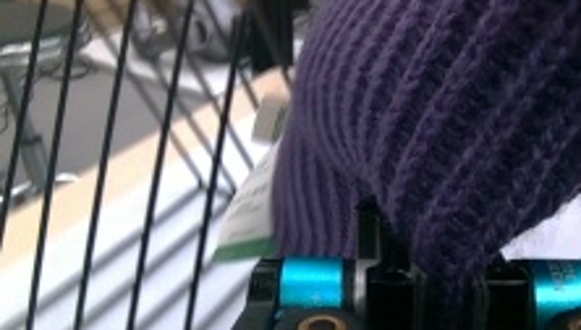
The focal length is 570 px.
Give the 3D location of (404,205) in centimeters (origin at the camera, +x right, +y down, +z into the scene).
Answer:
(1.7, 0.6, 8.4)

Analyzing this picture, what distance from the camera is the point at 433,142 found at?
3.10 inches

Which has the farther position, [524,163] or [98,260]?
[98,260]

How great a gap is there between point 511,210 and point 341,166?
0.102 ft

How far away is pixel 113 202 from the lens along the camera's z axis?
0.443 meters

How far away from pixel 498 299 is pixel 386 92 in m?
0.034

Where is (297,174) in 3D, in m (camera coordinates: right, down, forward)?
(0.002, 0.002, 0.116)

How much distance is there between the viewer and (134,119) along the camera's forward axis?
2.037 metres

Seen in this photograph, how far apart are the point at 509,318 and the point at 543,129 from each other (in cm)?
2.7

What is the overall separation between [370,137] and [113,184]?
438mm

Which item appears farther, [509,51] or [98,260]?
[98,260]

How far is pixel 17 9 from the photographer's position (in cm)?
117.0

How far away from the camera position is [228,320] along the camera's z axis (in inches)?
12.91

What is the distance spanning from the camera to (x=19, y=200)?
4.645ft

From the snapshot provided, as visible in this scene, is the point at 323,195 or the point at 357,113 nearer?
the point at 357,113

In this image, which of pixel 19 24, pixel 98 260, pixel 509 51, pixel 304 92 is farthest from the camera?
pixel 19 24

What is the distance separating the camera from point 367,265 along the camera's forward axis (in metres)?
0.084

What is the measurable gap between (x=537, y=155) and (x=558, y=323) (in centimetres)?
2.3

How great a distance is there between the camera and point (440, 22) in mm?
76

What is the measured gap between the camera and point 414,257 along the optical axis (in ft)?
0.276

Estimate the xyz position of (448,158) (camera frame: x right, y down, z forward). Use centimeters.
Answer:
(2.2, -0.1, 7.8)

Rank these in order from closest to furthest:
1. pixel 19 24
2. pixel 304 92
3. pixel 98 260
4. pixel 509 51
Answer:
pixel 509 51
pixel 304 92
pixel 98 260
pixel 19 24
